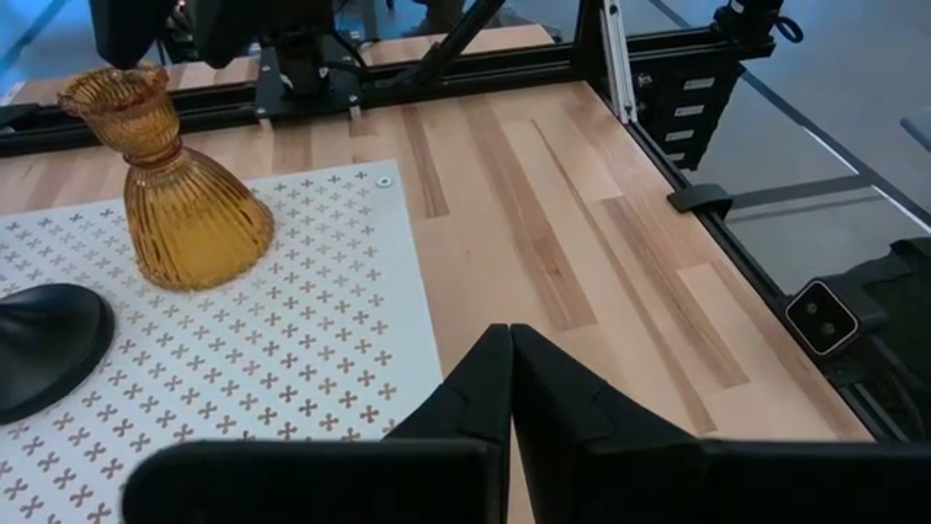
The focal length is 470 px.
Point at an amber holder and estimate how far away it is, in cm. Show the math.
Location: (179, 191)
Opposite edges: (122, 69), (225, 282)
Size in the image = sqrt((225 - 122)^2 + (282 - 69)^2) = 237 px
True size ≈ 10.2 cm
Distance from the camera = focal length * true size / size in the image = 470 * 10.2 / 237 = 20.2 cm
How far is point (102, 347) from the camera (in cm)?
21.4
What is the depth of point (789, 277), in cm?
179.0
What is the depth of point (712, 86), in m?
0.750
